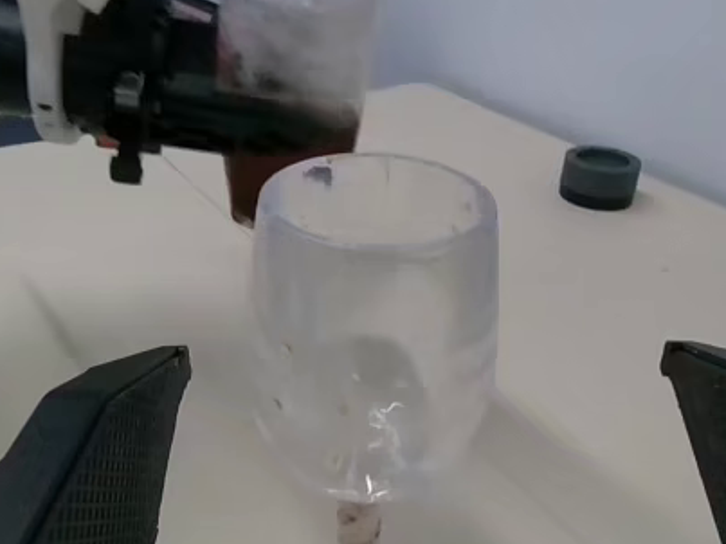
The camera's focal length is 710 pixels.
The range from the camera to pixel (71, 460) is 6.6 cm.
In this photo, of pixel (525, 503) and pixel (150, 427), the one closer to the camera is pixel (150, 427).
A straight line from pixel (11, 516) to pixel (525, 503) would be 29.3 cm long.
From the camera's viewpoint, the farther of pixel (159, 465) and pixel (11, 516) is pixel (159, 465).
